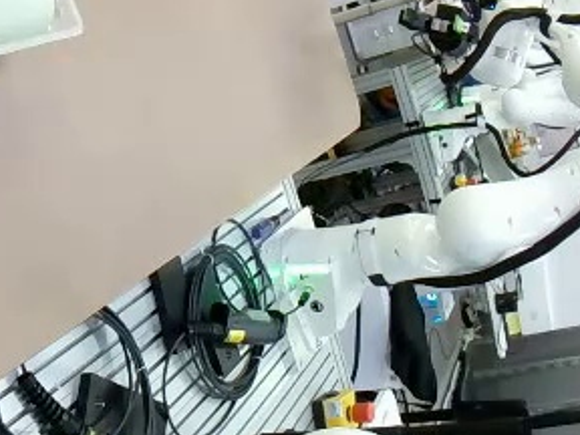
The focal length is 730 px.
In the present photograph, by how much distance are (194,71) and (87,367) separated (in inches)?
14.10

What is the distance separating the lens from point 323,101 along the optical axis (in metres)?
1.17

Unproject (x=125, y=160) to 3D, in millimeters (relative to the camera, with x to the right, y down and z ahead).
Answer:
(-153, -55, 675)

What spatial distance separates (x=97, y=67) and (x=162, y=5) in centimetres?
16.4

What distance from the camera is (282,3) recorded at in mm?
1117

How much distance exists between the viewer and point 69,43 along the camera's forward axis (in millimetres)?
634

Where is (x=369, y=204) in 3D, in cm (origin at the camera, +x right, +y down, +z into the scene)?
(33.3, -5.6, 302.7)

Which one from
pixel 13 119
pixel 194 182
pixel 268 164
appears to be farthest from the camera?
pixel 268 164

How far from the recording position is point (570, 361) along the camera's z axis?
483.7 centimetres

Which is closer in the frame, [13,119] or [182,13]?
[13,119]

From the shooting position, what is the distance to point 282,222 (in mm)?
1324

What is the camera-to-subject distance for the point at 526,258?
1.10 m

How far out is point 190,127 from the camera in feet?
2.60

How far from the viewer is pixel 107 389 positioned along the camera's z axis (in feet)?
2.53

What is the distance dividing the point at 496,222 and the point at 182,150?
54.1cm

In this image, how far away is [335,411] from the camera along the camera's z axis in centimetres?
127.4

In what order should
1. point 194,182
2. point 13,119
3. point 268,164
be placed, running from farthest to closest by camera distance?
point 268,164 → point 194,182 → point 13,119

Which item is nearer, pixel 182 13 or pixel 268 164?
pixel 182 13

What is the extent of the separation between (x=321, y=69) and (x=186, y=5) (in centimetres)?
40.0

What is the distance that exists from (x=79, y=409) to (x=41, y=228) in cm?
26.3

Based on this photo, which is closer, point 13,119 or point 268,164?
point 13,119

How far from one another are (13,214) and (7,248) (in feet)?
0.10

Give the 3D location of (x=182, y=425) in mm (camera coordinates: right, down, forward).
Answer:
(-135, 268, 905)
